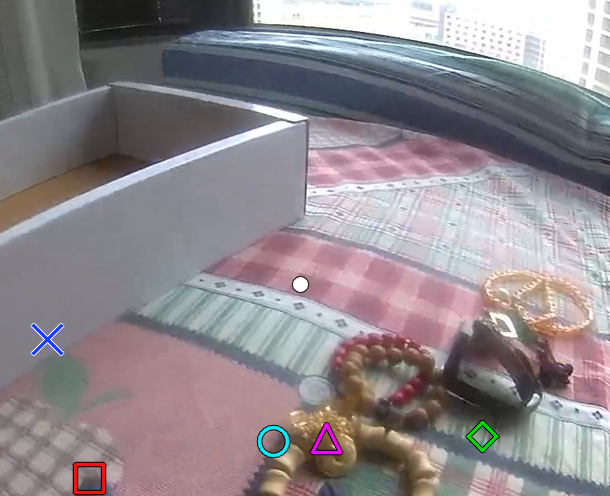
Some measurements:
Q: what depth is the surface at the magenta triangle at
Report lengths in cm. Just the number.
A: 23.5
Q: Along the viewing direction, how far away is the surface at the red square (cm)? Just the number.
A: 21.4
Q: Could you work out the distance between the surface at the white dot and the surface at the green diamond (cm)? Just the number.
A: 17.8
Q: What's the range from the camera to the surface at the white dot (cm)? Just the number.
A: 37.0
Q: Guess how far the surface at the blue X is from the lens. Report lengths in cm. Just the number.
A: 27.9
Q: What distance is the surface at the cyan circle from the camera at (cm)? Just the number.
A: 24.9
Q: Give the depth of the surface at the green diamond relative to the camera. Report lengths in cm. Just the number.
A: 26.1
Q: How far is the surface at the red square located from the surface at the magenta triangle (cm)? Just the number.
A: 13.1
